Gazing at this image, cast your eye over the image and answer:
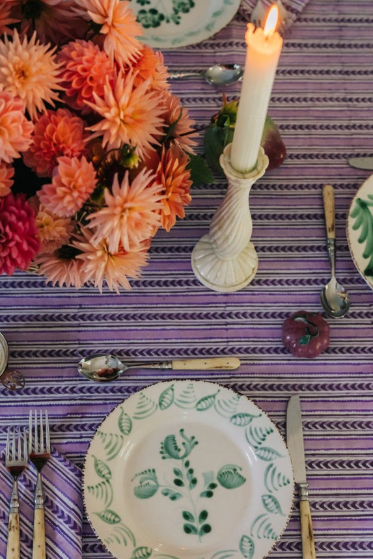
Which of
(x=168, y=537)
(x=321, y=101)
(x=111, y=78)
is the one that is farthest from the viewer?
(x=321, y=101)

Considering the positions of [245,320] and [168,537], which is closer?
[168,537]

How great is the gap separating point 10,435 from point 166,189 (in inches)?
14.3

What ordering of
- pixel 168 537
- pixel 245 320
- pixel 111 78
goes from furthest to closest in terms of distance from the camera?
pixel 245 320 > pixel 168 537 > pixel 111 78

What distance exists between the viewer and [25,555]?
62cm

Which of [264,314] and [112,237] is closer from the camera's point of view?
[112,237]

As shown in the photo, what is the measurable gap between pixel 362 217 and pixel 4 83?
19.6 inches

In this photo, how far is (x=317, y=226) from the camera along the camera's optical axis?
81cm

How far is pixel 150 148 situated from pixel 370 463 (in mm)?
470

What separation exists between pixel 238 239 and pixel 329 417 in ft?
0.83

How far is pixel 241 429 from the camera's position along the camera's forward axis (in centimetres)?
66

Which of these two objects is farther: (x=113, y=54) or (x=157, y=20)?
(x=157, y=20)

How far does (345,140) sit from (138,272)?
45cm

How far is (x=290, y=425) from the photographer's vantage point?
27.0 inches

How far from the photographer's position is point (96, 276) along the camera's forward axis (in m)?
0.53

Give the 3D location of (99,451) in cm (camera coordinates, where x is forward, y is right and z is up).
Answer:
(64, -10, -20)

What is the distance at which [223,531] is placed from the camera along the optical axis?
24.8 inches

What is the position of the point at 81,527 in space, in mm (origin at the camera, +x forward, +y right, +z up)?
(633, -121, -285)

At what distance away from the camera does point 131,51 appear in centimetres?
51

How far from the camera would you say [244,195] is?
24.7 inches

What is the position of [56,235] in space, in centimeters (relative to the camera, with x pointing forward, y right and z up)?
(52, -12, 4)

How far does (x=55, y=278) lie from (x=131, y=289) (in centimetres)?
20

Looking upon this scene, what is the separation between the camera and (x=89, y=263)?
0.52 m
